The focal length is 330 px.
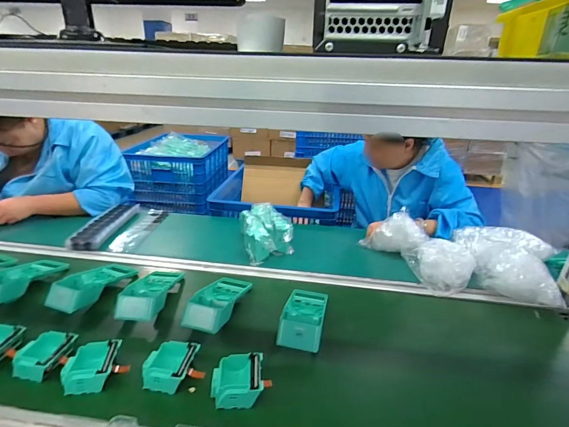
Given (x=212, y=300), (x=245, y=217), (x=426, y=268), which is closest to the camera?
(x=212, y=300)

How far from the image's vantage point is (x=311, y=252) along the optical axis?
997 millimetres

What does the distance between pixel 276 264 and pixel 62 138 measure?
0.878 meters

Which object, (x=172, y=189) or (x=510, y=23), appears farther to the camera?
(x=172, y=189)

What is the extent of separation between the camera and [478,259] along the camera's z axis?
88.6 centimetres

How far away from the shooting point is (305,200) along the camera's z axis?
1.508m

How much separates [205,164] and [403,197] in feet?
4.020

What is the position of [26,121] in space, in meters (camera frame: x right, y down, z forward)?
(-0.849, -0.302, 1.099)

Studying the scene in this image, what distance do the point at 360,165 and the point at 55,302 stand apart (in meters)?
1.076

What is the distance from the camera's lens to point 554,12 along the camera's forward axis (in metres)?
0.456

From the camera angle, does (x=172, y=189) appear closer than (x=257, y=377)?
No

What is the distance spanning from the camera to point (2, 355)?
0.582 metres

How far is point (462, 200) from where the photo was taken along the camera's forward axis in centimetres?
112.6

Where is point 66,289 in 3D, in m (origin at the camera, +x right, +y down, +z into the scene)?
(-0.464, 0.161, 0.709)

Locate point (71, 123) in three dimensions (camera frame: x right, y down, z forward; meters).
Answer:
(-0.756, -0.318, 1.182)

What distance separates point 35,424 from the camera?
19.15 inches

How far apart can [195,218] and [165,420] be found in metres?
0.794

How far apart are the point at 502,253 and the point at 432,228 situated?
270mm

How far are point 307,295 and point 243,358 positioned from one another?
23.9 centimetres

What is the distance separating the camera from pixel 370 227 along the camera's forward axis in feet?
3.489

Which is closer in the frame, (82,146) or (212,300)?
(212,300)

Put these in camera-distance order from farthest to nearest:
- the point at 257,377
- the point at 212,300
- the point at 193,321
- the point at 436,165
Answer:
the point at 436,165 → the point at 212,300 → the point at 193,321 → the point at 257,377

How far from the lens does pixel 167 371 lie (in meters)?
0.540
